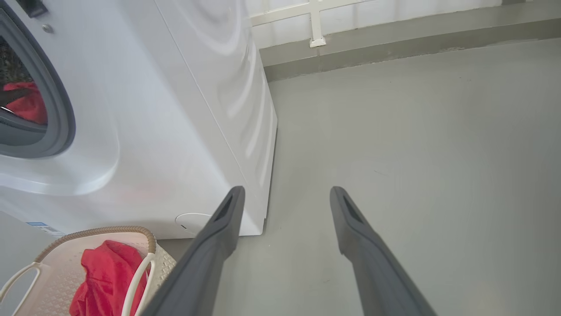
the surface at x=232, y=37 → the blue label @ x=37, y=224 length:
23.6 inches
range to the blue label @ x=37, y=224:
18.2 inches
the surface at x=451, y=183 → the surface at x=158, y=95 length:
20.8 inches
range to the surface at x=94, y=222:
17.2 inches
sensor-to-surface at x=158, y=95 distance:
8.3 inches
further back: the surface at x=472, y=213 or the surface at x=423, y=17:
the surface at x=423, y=17
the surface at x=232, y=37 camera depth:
14.8 inches
